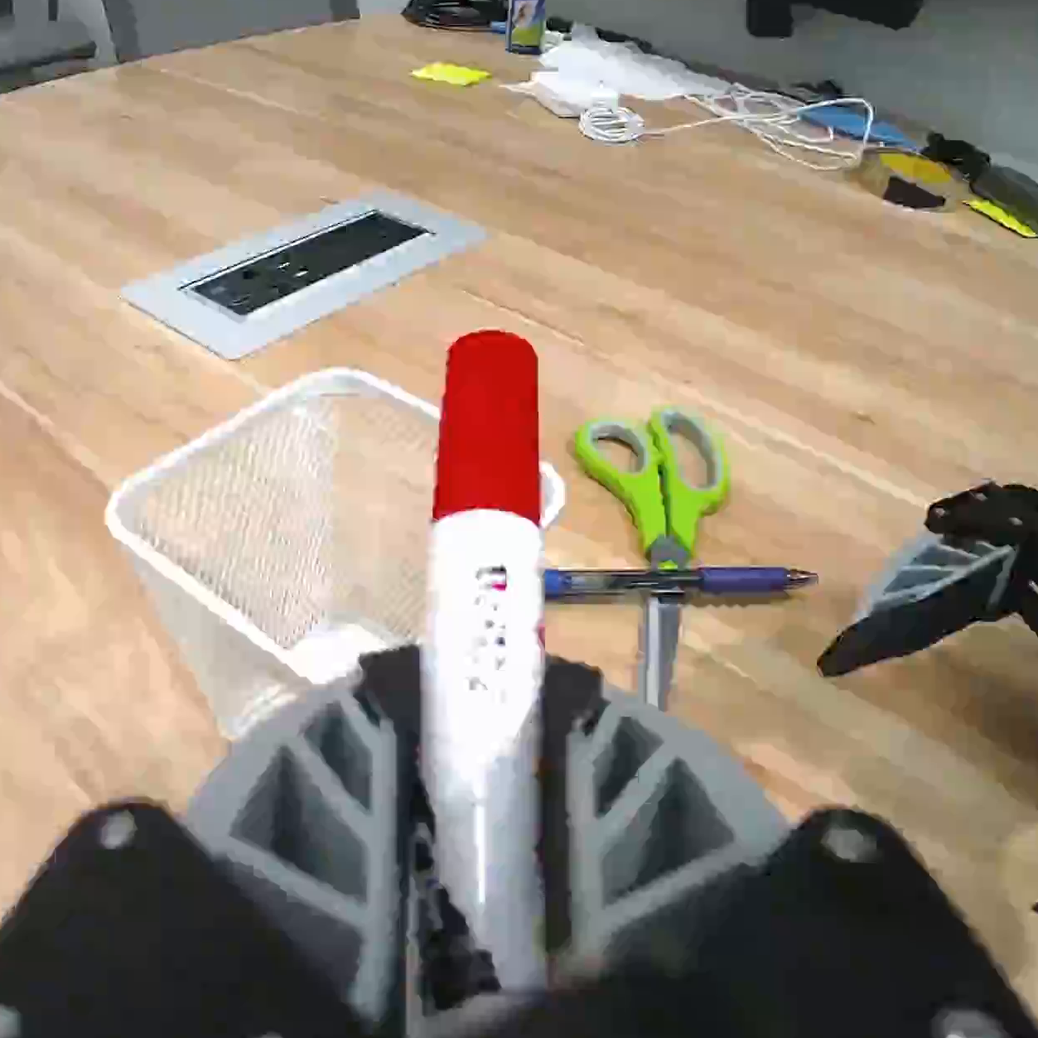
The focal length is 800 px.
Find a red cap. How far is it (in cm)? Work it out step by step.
Position in the image: (488, 404)
Edges: (440, 425), (538, 425)
Size in pixels = 538 - 440 = 98 px
Actual size ≈ 1.6 cm
Depth = focal length · actual size / size in pixels = 800 · 1.6 / 98 = 13.1 cm
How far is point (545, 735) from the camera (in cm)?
9.7
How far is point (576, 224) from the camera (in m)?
0.648
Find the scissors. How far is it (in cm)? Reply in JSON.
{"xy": [658, 495], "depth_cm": 38.1}
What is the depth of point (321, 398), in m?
0.259
